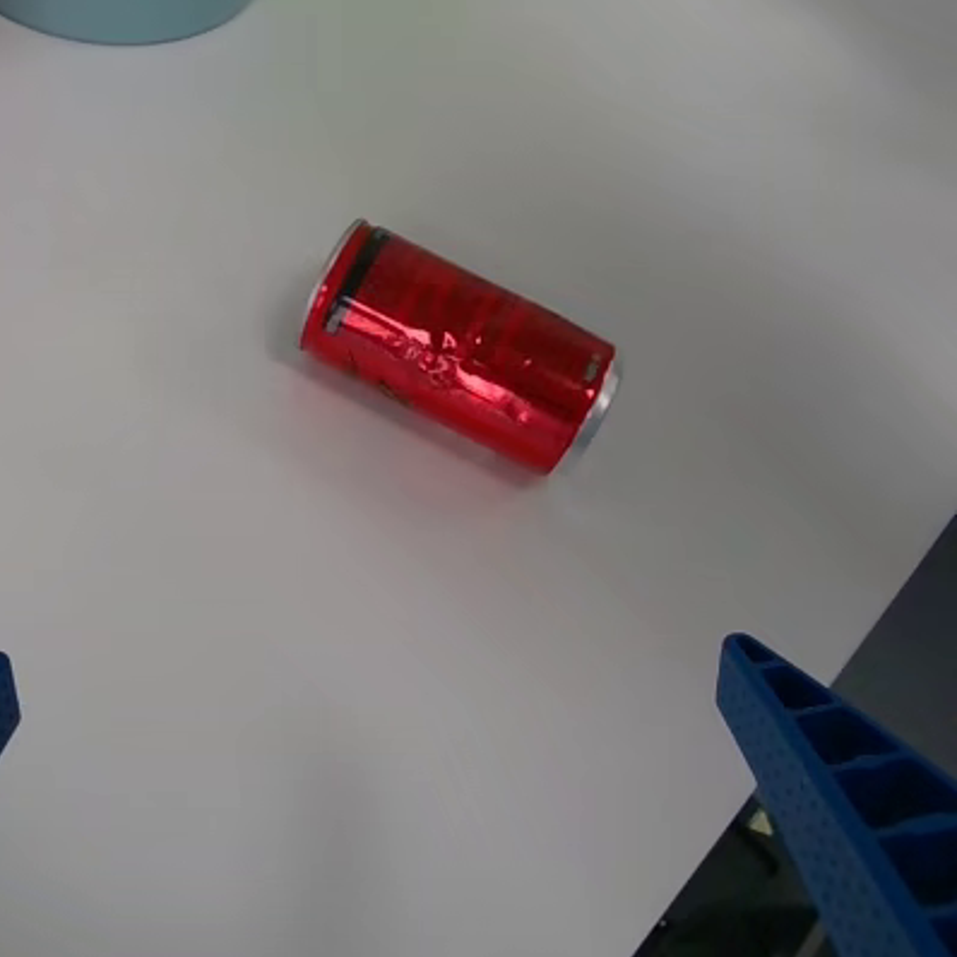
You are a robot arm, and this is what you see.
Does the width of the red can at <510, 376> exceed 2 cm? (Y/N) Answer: Y
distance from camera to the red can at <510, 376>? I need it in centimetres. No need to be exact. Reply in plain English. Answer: The red can at <510, 376> lies at roughly 31 cm from the camera.
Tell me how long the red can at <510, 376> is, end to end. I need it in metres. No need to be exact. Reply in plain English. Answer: The longest measurement of the red can at <510, 376> is around 0.10 m.
